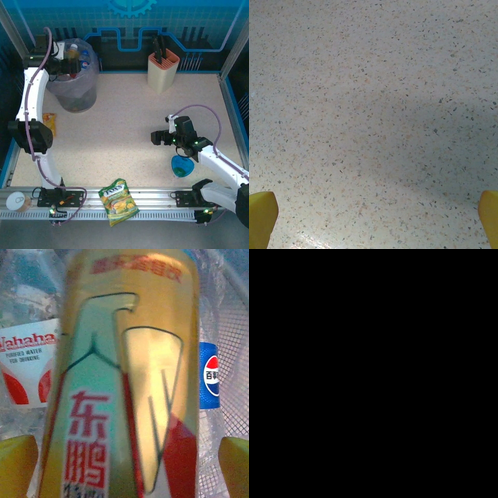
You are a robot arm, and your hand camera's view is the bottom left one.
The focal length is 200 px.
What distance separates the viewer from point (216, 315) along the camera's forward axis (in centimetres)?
15.1

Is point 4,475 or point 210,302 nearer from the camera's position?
point 4,475

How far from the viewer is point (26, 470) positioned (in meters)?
0.087

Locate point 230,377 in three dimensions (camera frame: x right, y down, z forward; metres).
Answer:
(0.081, 0.003, 0.152)

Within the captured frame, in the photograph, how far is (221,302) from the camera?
143mm

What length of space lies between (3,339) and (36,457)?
69 mm

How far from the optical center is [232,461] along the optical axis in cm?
8.2

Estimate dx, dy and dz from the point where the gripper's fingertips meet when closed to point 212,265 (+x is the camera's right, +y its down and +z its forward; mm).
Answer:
(59, -108, 43)

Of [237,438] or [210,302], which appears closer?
[237,438]

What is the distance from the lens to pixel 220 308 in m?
0.146

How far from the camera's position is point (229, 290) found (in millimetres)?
135

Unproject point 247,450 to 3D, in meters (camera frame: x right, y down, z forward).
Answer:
(0.045, 0.029, 0.074)

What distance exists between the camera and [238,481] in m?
0.078

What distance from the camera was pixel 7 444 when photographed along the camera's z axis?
0.080 meters

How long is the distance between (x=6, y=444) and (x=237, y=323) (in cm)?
15.3

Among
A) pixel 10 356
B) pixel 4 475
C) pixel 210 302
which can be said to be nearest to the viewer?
pixel 4 475

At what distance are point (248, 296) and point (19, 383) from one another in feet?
0.503

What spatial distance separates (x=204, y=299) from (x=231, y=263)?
0.028 m

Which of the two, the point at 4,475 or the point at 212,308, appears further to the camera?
the point at 212,308

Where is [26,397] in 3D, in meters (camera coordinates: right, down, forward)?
(-0.061, 0.015, 0.124)

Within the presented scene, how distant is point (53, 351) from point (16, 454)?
0.185 feet

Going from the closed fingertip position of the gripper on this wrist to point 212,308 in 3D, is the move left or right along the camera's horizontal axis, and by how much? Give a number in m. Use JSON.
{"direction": "right", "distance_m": 0.065}

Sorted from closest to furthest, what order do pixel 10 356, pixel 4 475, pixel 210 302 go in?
pixel 4 475, pixel 10 356, pixel 210 302

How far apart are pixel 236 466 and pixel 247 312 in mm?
98

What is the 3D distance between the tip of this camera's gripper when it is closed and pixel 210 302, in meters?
0.122

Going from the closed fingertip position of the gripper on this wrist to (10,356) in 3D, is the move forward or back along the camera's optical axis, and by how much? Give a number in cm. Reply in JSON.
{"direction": "forward", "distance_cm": 2.5}

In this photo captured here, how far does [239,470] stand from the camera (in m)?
0.077
